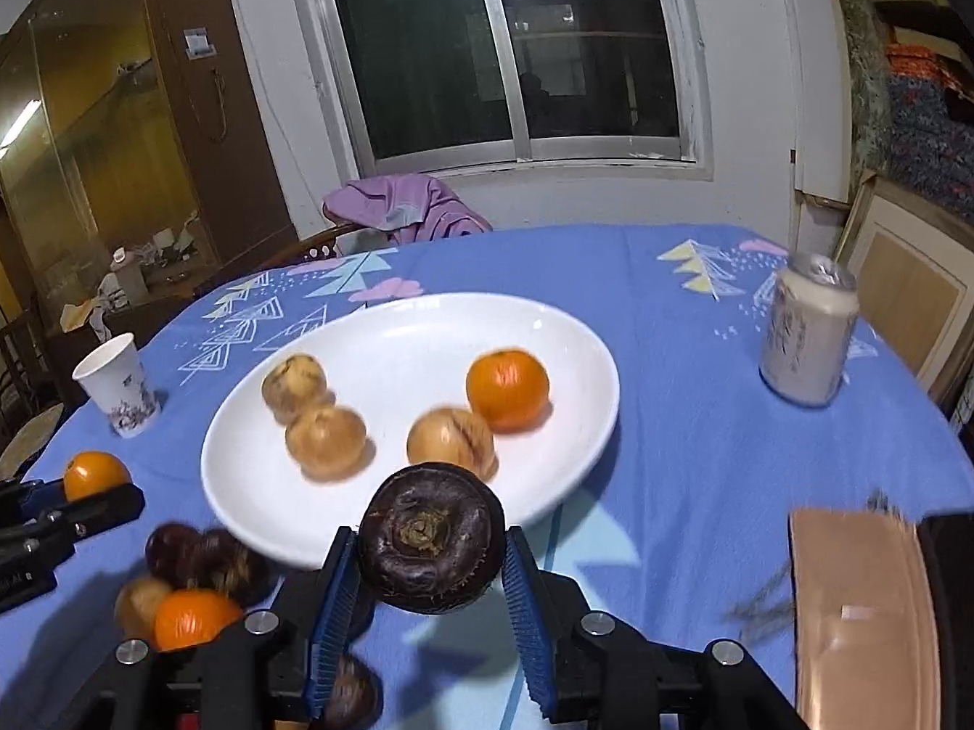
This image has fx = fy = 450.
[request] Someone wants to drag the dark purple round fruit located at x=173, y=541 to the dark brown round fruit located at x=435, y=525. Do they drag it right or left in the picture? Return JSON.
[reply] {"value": "right"}
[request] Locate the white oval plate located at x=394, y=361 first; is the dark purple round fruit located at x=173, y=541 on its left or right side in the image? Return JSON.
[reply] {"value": "left"}
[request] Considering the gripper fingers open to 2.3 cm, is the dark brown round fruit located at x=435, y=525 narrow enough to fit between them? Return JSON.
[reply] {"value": false}
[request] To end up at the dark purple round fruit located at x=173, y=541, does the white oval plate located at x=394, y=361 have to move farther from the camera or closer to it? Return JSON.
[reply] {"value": "closer"}
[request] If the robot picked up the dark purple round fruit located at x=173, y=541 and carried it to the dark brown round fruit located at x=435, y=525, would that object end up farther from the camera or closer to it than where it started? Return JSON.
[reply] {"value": "closer"}
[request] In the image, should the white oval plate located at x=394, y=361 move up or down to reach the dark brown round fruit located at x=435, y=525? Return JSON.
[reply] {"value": "down"}
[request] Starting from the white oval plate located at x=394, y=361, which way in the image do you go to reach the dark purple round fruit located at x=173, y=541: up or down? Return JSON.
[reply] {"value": "down"}
